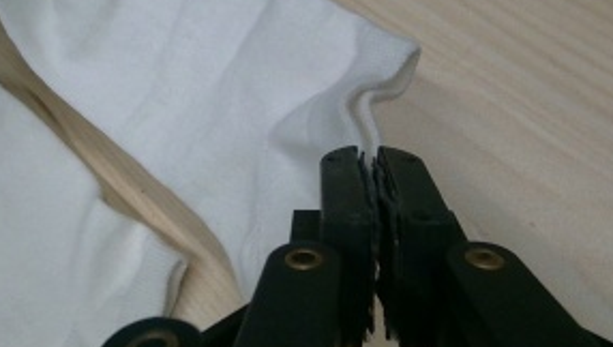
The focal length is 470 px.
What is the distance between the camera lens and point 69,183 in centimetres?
18.7

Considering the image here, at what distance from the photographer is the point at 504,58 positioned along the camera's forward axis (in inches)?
6.91

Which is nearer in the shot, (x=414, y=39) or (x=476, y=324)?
(x=476, y=324)

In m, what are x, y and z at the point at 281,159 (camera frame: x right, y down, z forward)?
(-0.006, -0.004, 0.124)

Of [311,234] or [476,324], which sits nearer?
[476,324]

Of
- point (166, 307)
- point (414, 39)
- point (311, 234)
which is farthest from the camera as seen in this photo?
point (414, 39)

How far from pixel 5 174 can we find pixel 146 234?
69 millimetres

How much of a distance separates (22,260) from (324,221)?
0.507ft

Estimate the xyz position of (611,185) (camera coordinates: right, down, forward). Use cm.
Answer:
(10.5, 0.4, 15.5)

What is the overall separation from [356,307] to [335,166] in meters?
0.029

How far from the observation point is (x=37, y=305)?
17.7 cm

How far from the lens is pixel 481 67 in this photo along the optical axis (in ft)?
0.578

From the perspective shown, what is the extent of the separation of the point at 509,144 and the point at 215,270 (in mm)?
116

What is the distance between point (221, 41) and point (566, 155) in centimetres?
12.6

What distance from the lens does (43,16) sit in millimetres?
166

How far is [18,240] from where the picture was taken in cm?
18.5

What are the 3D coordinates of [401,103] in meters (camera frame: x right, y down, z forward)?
(0.037, -0.027, 0.177)

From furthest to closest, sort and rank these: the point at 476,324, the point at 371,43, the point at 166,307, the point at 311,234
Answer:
the point at 166,307, the point at 371,43, the point at 311,234, the point at 476,324

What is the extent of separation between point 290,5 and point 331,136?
0.055 m

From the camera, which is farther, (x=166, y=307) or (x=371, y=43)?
(x=166, y=307)

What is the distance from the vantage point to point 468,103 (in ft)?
0.567

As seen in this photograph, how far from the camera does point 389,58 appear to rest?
131 mm

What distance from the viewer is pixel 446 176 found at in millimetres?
166
